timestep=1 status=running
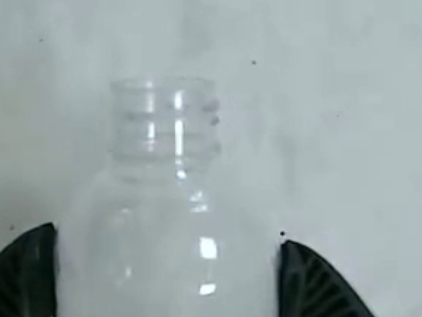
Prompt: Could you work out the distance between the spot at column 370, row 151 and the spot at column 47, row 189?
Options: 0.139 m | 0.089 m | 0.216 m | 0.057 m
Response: 0.089 m

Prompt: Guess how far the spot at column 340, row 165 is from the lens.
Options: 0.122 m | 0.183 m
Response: 0.183 m

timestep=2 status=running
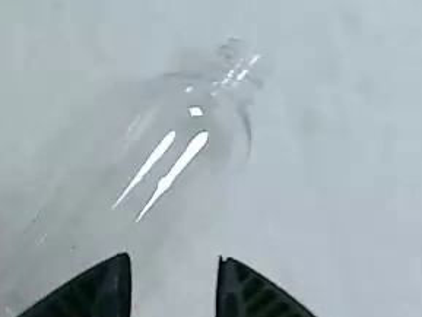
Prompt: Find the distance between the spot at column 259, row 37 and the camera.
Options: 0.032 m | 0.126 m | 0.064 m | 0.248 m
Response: 0.248 m

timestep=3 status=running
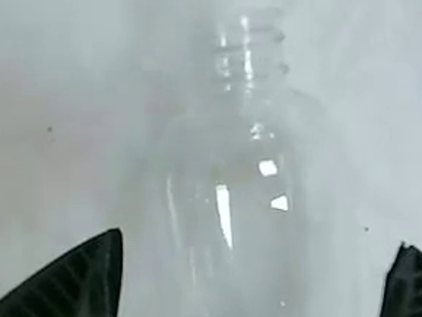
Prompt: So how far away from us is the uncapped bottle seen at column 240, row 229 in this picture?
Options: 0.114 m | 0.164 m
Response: 0.164 m

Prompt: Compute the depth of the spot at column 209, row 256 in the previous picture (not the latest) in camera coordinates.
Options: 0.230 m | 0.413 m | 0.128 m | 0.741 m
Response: 0.230 m

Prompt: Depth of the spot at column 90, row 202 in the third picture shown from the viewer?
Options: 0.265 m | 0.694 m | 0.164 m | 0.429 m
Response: 0.164 m

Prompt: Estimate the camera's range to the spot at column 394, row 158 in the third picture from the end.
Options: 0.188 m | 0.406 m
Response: 0.188 m

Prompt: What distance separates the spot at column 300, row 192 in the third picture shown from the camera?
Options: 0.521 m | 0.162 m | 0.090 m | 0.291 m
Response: 0.162 m

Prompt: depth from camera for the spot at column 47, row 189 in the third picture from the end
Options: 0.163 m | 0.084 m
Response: 0.163 m

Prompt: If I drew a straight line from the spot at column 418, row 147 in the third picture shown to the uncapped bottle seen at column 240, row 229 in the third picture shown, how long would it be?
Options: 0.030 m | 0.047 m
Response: 0.047 m

